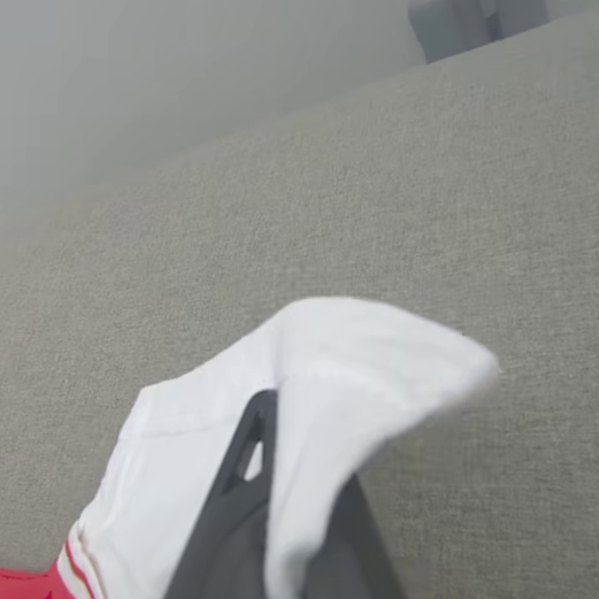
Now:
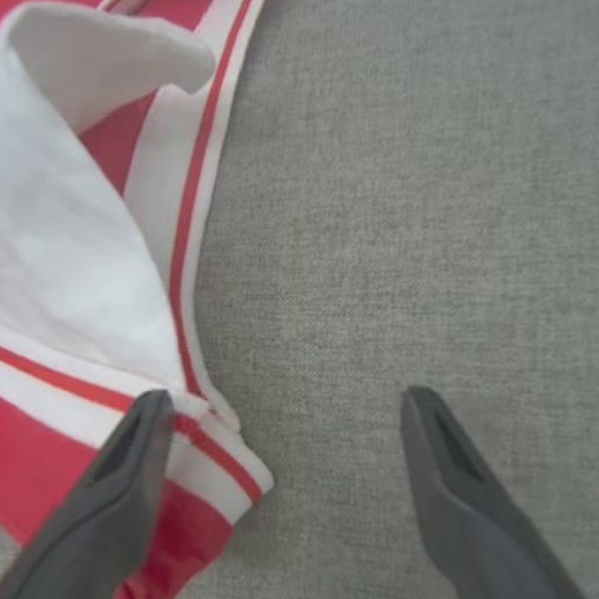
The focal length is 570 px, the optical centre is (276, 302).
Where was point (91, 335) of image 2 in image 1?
out of view
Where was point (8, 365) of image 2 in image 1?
out of view
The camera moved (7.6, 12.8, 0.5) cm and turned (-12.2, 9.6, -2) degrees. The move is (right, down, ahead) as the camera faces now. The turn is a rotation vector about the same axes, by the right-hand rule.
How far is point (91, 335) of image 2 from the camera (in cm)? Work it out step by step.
Match in image 1: out of view, so can't triangulate
Estimated depth ≈ 12.1 cm
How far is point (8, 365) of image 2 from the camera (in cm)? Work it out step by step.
Match in image 1: out of view, so can't triangulate
Estimated depth ≈ 13.3 cm
